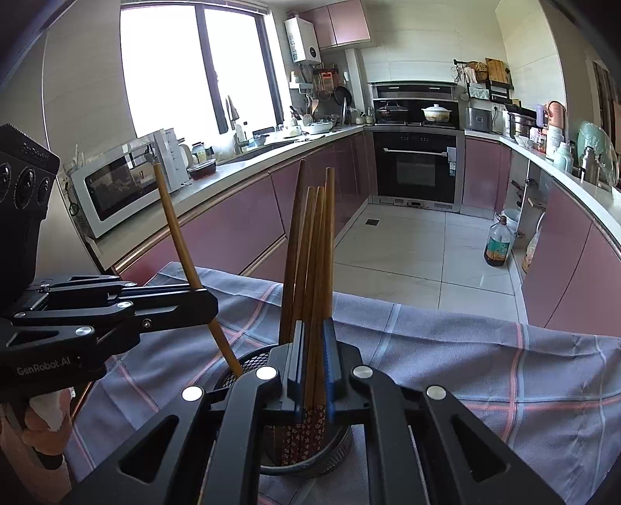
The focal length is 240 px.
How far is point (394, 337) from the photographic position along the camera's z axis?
0.24 m

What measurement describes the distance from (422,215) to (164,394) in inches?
86.93

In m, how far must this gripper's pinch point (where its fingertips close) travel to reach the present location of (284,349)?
0.04

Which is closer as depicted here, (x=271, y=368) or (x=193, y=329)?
(x=271, y=368)

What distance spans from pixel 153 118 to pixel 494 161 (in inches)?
97.55

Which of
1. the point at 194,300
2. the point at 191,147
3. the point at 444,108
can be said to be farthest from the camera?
the point at 444,108

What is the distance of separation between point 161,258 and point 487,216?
2.40m

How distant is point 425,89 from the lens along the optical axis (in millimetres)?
1664

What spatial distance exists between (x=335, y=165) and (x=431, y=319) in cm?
148.6

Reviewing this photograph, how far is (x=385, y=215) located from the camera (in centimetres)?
207.0

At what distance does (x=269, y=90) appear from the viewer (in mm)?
1749

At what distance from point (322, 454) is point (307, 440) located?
0.05m

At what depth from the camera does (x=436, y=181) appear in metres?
1.83

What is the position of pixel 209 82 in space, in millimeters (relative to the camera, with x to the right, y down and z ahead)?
(-721, -1311, 1177)

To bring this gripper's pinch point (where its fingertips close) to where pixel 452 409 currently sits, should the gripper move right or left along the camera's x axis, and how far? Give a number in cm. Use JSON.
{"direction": "right", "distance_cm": 4.2}

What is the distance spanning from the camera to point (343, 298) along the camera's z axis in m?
0.30

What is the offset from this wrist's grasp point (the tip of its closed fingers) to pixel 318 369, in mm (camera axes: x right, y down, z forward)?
(3, 23, 4)

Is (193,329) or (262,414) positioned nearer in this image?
(262,414)

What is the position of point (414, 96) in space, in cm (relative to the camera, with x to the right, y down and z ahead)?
(102.6, -173.1, 176.7)

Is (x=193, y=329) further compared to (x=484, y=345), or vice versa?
(x=193, y=329)

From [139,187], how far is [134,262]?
0.30m

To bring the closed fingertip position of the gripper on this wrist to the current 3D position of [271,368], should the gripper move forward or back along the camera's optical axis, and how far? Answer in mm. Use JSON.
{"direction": "back", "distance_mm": 49}

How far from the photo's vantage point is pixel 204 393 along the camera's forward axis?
0.215ft

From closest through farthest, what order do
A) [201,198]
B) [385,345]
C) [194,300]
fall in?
[194,300] < [385,345] < [201,198]

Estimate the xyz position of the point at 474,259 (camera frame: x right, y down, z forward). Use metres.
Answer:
(1.128, -0.069, 1.385)

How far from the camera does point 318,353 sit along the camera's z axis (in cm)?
13.0

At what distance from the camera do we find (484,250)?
1430 millimetres
